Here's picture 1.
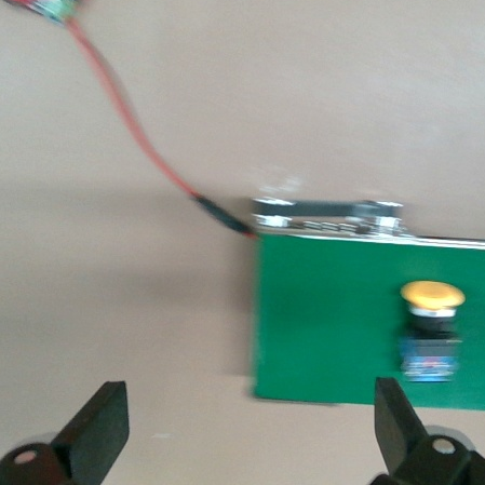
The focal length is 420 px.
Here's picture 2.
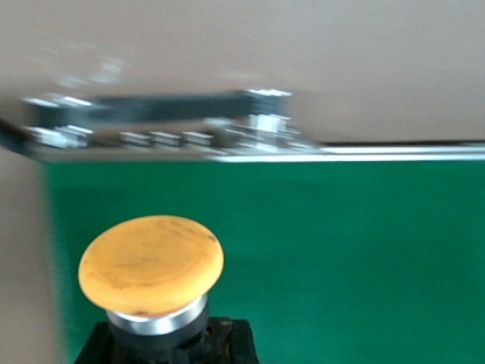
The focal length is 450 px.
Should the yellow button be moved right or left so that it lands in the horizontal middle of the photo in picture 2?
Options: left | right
right
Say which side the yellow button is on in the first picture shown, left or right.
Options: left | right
right
